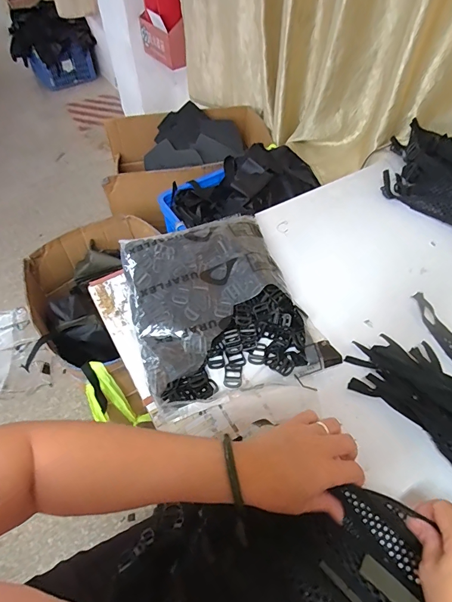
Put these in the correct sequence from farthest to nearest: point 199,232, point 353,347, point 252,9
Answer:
1. point 252,9
2. point 199,232
3. point 353,347

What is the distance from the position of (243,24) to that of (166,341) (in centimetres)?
122.3

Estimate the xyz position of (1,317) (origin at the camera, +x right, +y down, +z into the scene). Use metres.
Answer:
(-0.851, 0.064, 1.394)

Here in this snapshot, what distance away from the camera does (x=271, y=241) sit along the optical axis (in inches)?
28.34

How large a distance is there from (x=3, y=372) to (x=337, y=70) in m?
1.425

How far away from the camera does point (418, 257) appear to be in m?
0.683

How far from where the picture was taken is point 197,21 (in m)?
1.393

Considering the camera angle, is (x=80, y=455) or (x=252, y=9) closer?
(x=80, y=455)

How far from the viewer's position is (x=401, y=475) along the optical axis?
0.455m

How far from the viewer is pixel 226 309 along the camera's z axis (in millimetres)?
579

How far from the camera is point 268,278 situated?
0.584 meters

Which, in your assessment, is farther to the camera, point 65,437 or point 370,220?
point 370,220

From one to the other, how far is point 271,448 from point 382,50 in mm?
998

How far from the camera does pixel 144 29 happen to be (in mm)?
1667

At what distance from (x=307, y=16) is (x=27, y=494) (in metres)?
1.243

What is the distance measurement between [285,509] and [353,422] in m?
0.197

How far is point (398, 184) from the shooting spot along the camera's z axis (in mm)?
790

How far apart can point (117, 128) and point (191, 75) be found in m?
0.406

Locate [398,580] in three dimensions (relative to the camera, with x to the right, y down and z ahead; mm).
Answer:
(175, 284, 373)

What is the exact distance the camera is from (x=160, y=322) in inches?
22.55

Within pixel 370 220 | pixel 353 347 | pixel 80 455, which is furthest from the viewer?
pixel 370 220

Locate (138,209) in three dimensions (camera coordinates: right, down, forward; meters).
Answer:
(-0.299, -0.311, 1.249)
